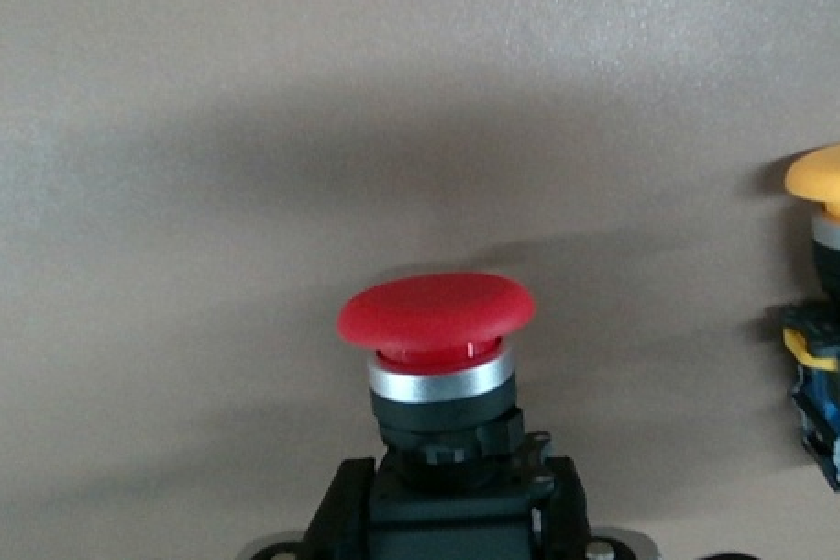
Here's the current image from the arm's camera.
Give an estimate of the overall length of the red-capped button. Answer in centimeters.
=> Around 3.8 centimeters long.
